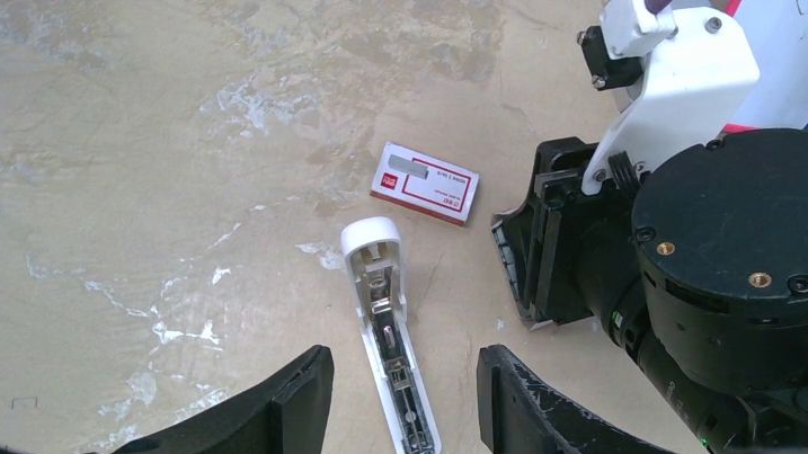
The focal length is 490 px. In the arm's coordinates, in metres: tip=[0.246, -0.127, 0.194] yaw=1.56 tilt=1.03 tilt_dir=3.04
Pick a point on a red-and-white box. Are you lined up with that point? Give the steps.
Red-and-white box: pixel (420, 183)
Spot straight below the gripper: (382, 362)
Offset right in the image ~ 0.023 m
Offset up in the image ~ 0.120 m
Image right, in the arm's axes = (cos(yaw), sin(yaw)) = (cos(1.56), sin(1.56)) = (0.011, 1.000)
Image up, in the arm's axes = (-sin(yaw), cos(yaw)) = (-1.000, 0.011)
Move = offset right * image right + offset up * image up = 0.023 * (0.011, 1.000) + 0.120 * (-1.000, 0.011) = (-0.120, 0.024) m
Goal = tip + move = (0.246, -0.127) + (-0.120, 0.024) = (0.126, -0.103) m
Length of the move = sqrt((-0.120)**2 + 0.024**2) = 0.122 m
Lined up (within 0.02 m)? 0.122 >= 0.02, so no
